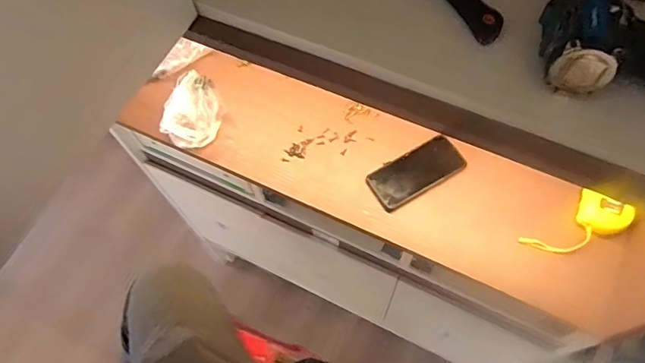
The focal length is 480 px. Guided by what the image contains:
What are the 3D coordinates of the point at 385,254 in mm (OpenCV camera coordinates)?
(126, 144, 951)

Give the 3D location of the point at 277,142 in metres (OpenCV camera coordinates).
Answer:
(-0.085, -0.074, 0.900)

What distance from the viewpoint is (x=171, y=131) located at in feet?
2.904

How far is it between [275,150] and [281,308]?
114.7cm

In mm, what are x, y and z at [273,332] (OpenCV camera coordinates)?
(-194, 597, 1892)

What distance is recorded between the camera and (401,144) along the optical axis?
86.8 centimetres

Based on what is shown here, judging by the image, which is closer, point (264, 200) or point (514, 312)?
point (514, 312)

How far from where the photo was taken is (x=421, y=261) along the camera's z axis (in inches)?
36.27

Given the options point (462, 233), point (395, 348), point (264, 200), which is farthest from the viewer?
point (395, 348)

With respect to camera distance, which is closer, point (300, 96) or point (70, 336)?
point (300, 96)

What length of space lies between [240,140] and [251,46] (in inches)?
14.20

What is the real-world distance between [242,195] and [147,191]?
120.8 centimetres

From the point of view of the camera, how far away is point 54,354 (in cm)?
201.9

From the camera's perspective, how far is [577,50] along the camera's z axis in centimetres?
39.0

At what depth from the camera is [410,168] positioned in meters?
0.845

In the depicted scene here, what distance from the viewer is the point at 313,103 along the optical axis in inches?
37.49

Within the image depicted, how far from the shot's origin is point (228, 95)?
95.9 centimetres

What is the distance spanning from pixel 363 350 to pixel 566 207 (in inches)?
43.83

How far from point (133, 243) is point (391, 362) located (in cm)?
123.2

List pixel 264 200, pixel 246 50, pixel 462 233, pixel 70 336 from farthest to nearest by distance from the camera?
pixel 70 336, pixel 264 200, pixel 462 233, pixel 246 50

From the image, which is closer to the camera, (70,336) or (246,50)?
(246,50)

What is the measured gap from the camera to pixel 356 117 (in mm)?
923

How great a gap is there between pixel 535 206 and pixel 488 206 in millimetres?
77
